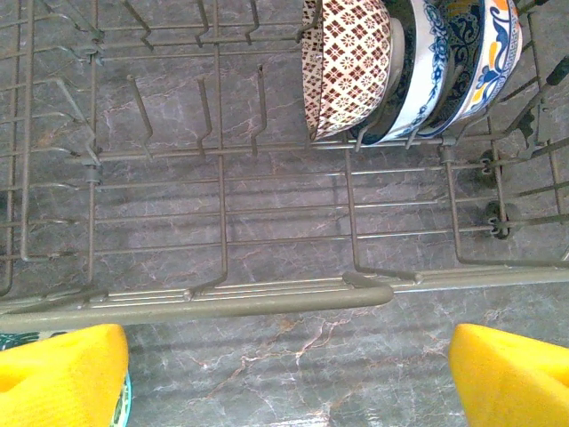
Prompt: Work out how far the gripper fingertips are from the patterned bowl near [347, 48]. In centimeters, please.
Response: 17.5

